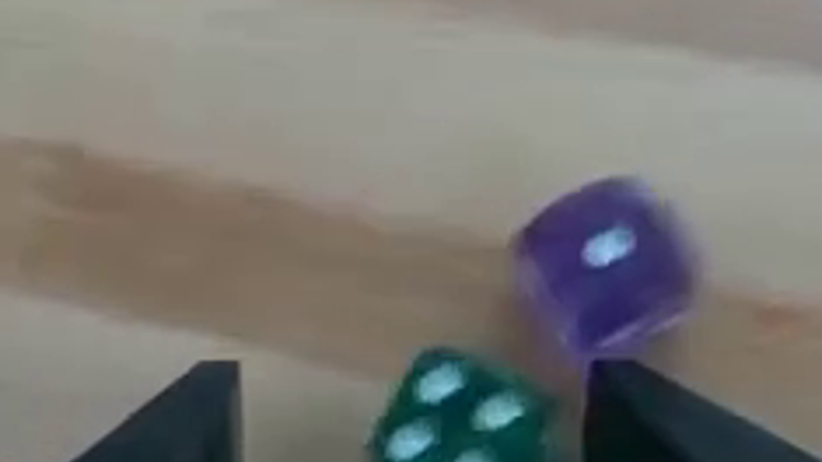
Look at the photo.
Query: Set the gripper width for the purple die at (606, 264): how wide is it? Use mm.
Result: About 16 mm across.
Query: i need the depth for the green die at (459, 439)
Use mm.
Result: About 105 mm.
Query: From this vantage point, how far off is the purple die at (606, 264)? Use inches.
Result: 4.3 in, roughly.
